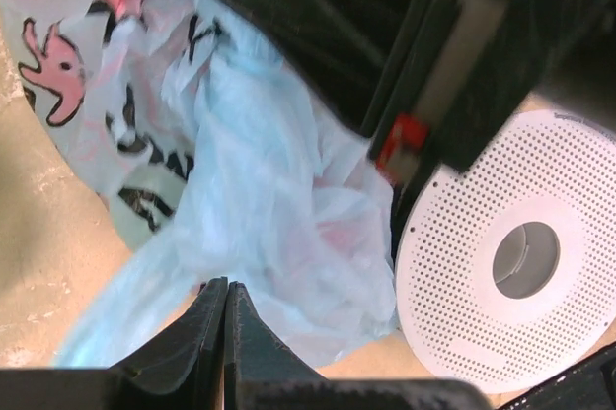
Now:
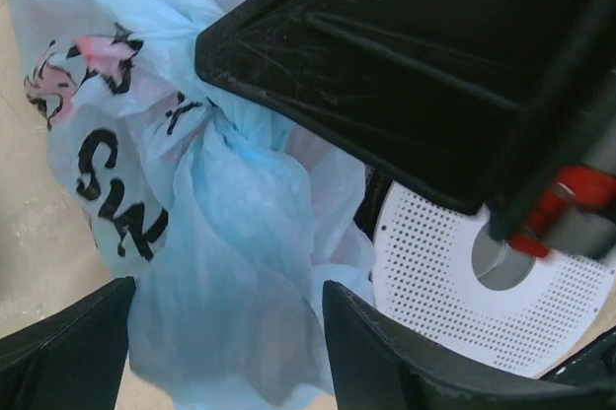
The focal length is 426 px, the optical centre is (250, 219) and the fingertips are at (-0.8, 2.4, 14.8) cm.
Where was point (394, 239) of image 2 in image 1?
[421, 240]
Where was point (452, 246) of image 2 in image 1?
[476, 252]
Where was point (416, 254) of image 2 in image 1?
[440, 257]
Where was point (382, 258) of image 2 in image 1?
[408, 259]
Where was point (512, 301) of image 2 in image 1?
[527, 309]
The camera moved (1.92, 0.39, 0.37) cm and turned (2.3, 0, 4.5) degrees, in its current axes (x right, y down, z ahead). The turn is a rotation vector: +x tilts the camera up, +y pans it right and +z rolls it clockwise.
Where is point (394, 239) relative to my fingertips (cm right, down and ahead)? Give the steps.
In image 1: (421, 240)
Lens distortion: small
With the camera's turn undone = (421, 240) rotated by (-2.3, 0, -4.5) degrees = (423, 244)
Parallax in x = 423 - 394 = 29 px
Pixels from centre = 423 - 250 = 173 px
Depth = (focal length * move right - pixels from centre * move ahead) / parallax = (426 * 1.92 - 173 * 0.37) / 29 = (817.92 - 64.01) / 29 = 753.91 / 29 = 26.0 cm
Right of the camera = (x - centre x) * depth / focal length = (394 - 250) * 26.0 / 426 = 8.8 cm
Down from the camera = (y - centre y) * depth / focal length = (239 - 219) * 26.0 / 426 = 1.2 cm
Offset = (right, down, depth) - fingertips = (8.8, 1.2, 26.0) - (-0.8, 2.4, 14.8) = (9.6, -1.2, 11.2) cm
Between the fingers? no
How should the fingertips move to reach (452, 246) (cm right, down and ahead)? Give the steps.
In image 1: (476, 252)
Lens distortion: small
With the camera's turn undone = (476, 252) rotated by (-2.3, 0, -4.5) degrees = (479, 251)
Parallax in x = 479 - 452 = 27 px
Pixels from centre = 479 - 250 = 229 px
Depth = (focal length * move right - pixels from centre * move ahead) / parallax = (426 * 1.92 - 229 * 0.37) / 27 = (817.92 - 84.73) / 27 = 733.19 / 27 = 27.2 cm
Right of the camera: about 13.0 cm
Down from the camera: about 1.8 cm
Offset = (right, down, depth) - fingertips = (13.0, 1.8, 27.2) - (-0.8, 2.4, 14.8) = (13.8, -0.6, 12.4) cm
Between the fingers? no
